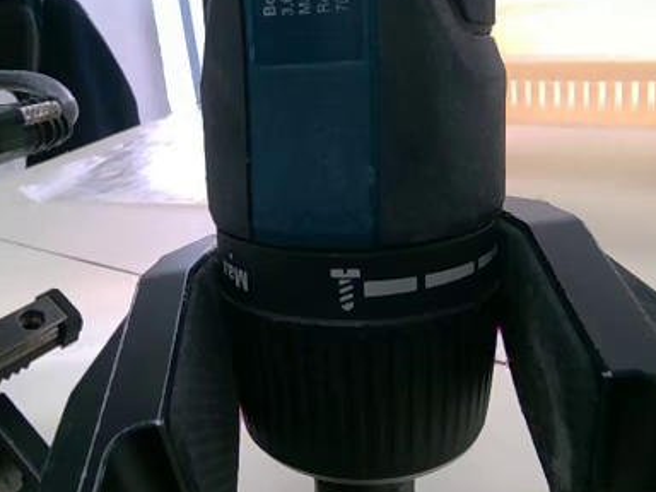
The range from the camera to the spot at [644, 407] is 6 cm.
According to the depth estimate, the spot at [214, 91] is 8 cm from the camera.
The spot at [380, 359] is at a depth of 8 cm.
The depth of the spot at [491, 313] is 9 cm.
